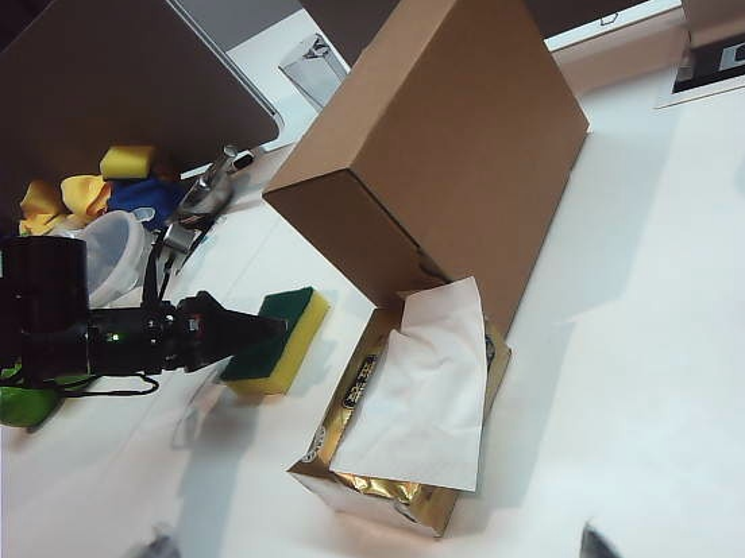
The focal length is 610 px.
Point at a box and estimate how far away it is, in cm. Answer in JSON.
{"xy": [432, 139], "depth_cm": 38.5}
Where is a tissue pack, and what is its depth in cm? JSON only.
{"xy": [406, 423], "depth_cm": 35.8}
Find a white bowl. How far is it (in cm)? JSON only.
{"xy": [101, 240], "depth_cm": 92.5}
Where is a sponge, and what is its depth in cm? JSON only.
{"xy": [285, 338], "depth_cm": 56.1}
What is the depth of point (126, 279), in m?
0.837
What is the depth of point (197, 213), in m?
0.945
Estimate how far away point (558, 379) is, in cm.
39.1
